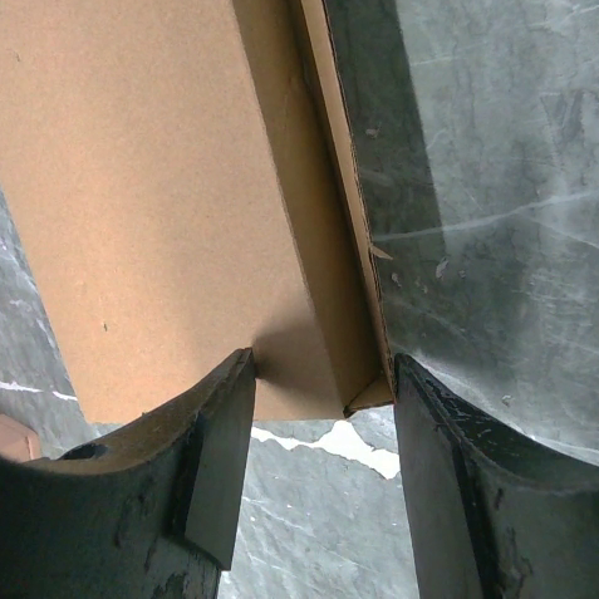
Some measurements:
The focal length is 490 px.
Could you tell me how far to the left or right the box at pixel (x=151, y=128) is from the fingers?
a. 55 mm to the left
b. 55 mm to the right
a.
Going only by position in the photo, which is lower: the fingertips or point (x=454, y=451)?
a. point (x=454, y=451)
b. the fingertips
a.
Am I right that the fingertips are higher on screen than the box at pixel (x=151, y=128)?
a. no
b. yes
a.
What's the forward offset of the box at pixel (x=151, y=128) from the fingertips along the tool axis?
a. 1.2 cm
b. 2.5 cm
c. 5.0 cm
c.
